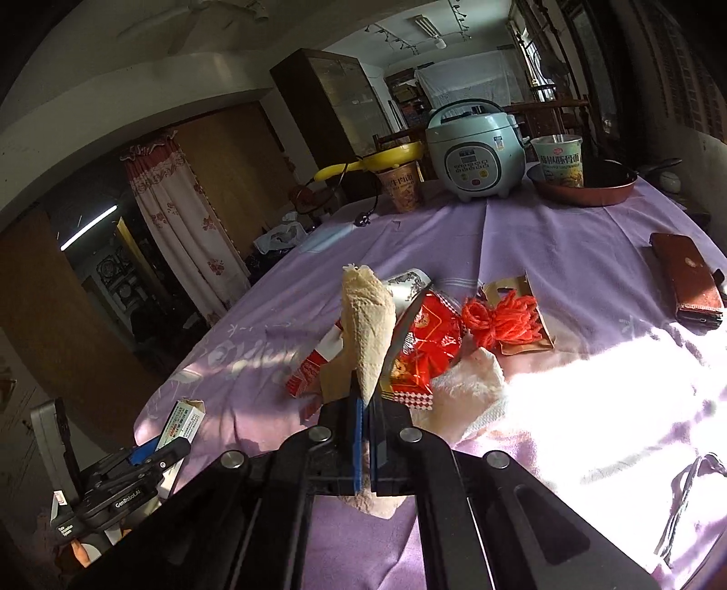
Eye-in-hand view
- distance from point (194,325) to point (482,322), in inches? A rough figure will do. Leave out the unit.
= 129
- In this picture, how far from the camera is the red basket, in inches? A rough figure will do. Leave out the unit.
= no red basket in view
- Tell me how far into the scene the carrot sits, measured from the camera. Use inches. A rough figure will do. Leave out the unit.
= not in frame
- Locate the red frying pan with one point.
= (586,189)
